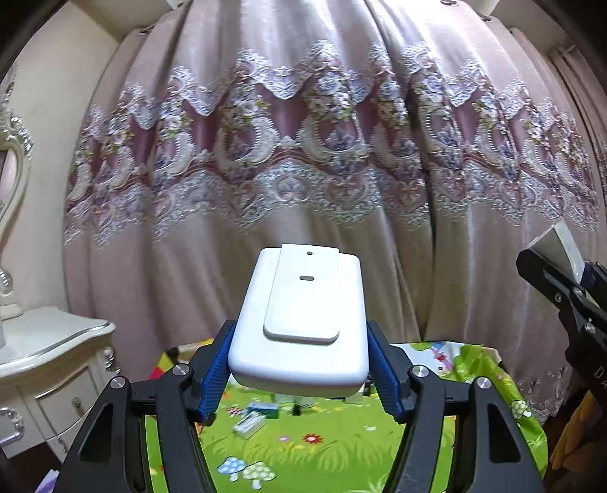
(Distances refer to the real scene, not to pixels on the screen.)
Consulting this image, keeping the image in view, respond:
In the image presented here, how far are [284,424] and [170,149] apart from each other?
2.672 feet

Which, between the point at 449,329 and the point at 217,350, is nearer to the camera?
the point at 217,350

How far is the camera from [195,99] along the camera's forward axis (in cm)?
61.6

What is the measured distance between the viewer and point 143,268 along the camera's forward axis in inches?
25.89

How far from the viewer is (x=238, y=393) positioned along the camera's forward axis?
0.54m

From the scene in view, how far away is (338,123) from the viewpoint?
1.873 ft

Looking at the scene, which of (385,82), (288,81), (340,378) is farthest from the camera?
(288,81)

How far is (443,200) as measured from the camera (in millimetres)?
555

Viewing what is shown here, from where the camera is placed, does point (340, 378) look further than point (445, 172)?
No

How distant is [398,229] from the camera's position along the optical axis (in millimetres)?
651

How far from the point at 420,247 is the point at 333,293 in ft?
2.04

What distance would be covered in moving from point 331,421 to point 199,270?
1.868ft

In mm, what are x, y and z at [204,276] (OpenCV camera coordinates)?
(-302, 47, 701)

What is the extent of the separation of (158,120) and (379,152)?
73.1cm

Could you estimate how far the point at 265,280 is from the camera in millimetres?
125

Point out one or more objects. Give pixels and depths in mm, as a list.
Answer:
- cartoon-print worktop (341,447): 340 mm

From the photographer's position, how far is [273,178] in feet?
2.07

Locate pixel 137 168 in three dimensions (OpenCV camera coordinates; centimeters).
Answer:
(-57.2, -32.7, 63.2)
